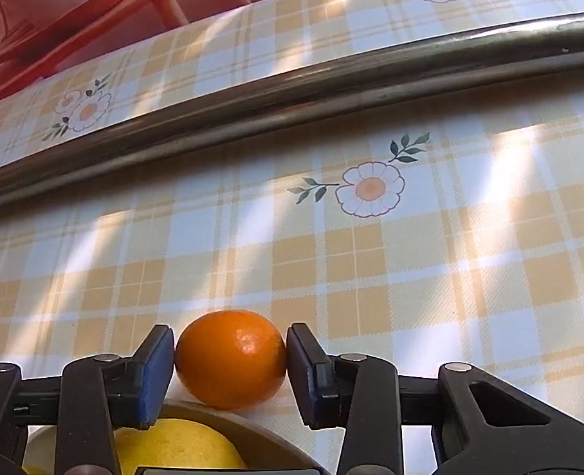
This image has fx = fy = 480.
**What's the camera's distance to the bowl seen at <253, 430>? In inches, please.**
The depth is 5.6 inches.

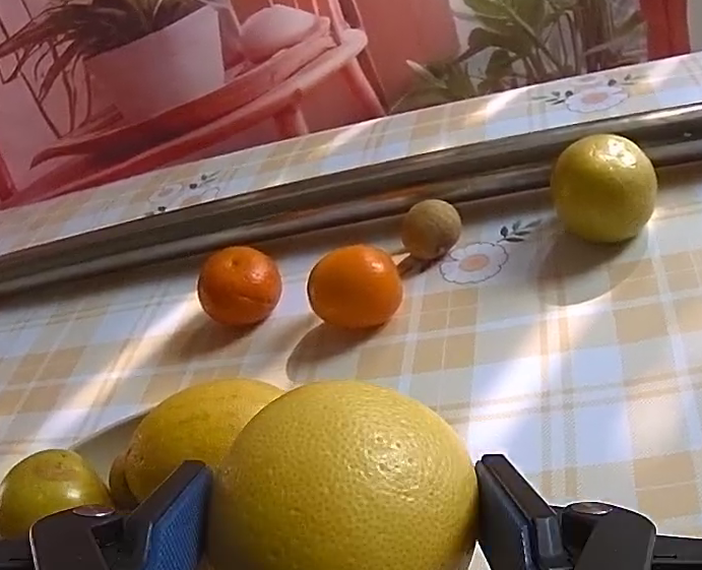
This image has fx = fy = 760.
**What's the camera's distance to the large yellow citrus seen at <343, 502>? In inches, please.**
The depth is 4.5 inches.

